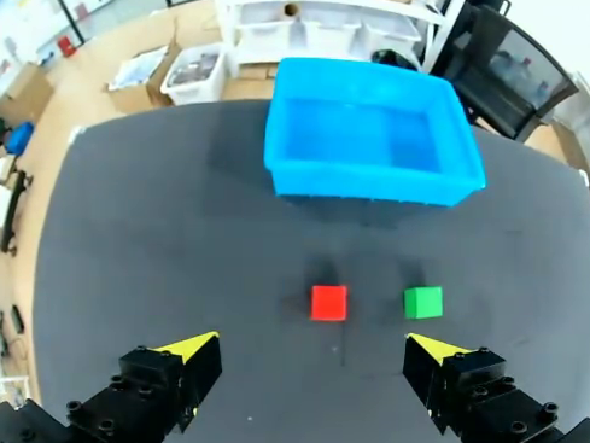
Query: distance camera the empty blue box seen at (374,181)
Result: roughly 23.7 cm
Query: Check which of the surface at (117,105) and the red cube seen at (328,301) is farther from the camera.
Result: the surface at (117,105)
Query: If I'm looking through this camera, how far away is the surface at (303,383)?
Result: roughly 21.6 cm
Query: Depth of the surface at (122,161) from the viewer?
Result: roughly 29.8 cm
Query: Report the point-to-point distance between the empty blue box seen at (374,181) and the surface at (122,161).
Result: roughly 33.4 cm
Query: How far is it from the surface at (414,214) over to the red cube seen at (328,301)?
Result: roughly 14.7 cm
